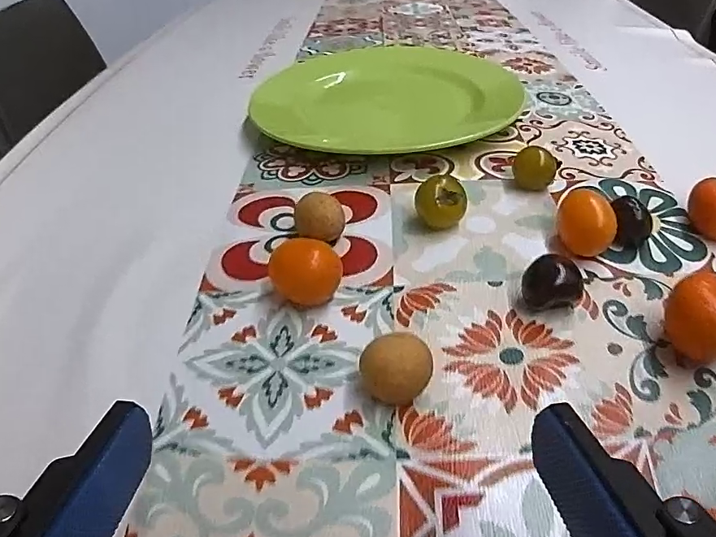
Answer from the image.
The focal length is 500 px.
(1) Turn the picture a quarter turn counterclockwise: would the dark plum be below or above the tan fruit at (396, 368)?
Solution: above
(2) Taking the top-left corner as the origin, which would have the minimum y pixel coordinate, the tan fruit at (396, 368) or the dark plum?
Solution: the dark plum
(3) If this photo were rotated 180 degrees, would the dark plum end up left of centre?
Solution: yes
(4) Which has less clearance from the photo's bottom edge, the tan fruit at (396, 368) or the dark plum?
Solution: the tan fruit
